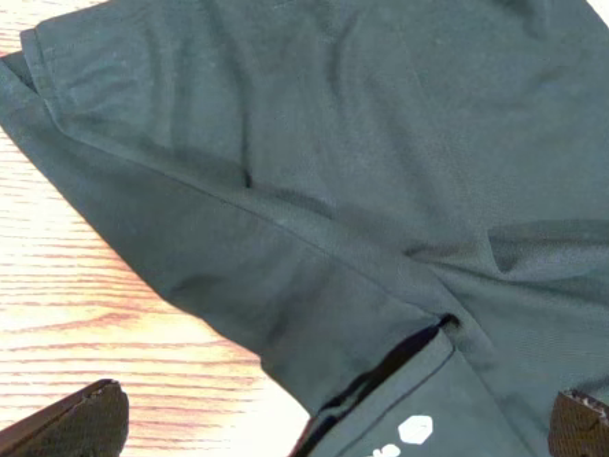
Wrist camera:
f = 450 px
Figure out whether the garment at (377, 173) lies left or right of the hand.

right

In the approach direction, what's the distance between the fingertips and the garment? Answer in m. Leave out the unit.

0.201

